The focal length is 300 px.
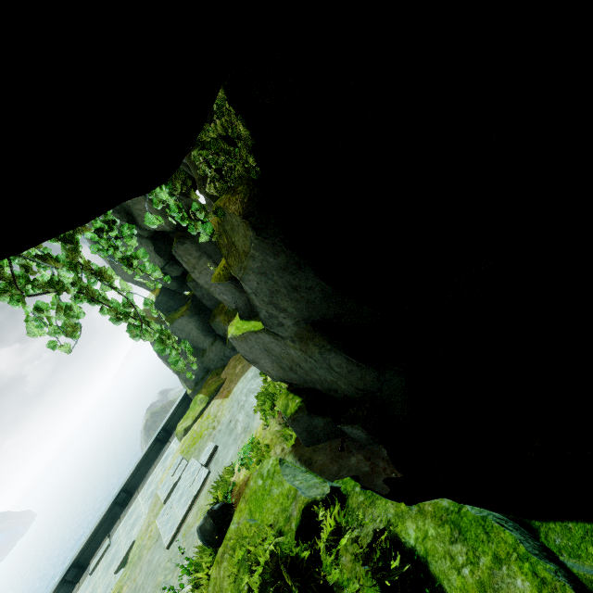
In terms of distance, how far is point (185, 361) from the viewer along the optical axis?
13.0 ft

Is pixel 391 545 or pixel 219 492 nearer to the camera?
pixel 391 545

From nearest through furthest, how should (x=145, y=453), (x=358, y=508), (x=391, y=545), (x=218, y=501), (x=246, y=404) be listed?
(x=391, y=545) → (x=358, y=508) → (x=218, y=501) → (x=246, y=404) → (x=145, y=453)

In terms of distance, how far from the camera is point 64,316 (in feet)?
10.8

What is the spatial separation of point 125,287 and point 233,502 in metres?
5.82

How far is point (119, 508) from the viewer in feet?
57.2

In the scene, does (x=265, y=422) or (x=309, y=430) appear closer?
(x=309, y=430)

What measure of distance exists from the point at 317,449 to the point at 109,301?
15.9 feet

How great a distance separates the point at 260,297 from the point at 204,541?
5.26m

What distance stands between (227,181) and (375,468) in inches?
237

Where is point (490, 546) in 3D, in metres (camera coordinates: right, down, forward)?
(2.16, 2.77, 3.29)

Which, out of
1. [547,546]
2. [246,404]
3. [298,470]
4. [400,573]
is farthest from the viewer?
[246,404]

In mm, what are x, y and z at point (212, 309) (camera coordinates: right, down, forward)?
(-5426, 809, 19188)

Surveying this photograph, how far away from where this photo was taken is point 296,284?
473cm

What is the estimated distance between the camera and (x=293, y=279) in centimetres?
468

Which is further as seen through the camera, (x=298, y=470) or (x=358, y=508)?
(x=298, y=470)

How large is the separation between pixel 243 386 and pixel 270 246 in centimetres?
1064

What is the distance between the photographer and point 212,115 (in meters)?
5.54

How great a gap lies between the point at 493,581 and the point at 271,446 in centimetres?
477

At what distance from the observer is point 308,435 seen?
6.05 m

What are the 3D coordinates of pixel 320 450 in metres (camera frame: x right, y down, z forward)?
(0.49, 3.18, 6.11)

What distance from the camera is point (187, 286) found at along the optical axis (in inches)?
807

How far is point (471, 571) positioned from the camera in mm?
3314
